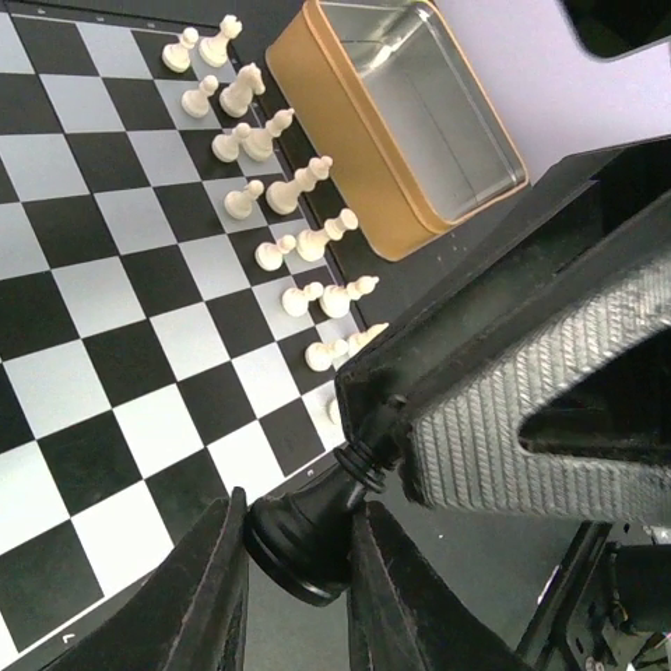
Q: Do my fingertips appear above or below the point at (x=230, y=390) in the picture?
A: below
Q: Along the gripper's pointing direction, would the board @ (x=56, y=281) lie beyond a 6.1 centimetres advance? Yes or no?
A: yes
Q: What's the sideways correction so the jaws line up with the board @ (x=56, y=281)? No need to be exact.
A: 10 centimetres to the left
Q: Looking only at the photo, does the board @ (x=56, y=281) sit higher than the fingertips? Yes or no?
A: yes
